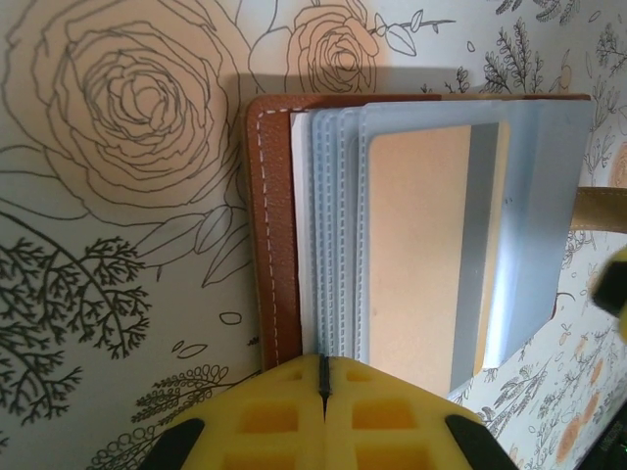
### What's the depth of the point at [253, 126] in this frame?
It's about 2.8 inches away.

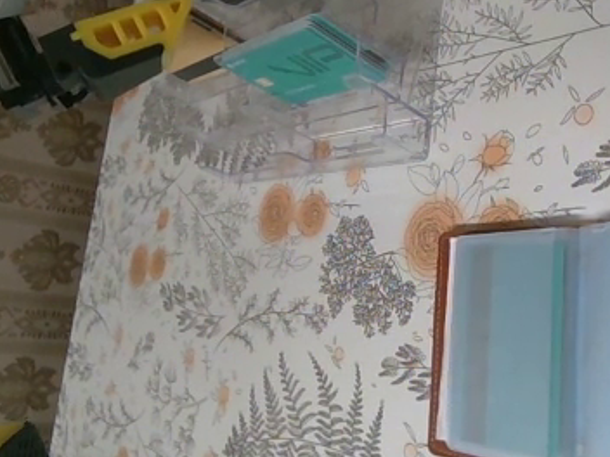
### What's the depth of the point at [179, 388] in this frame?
It's about 20.8 inches away.

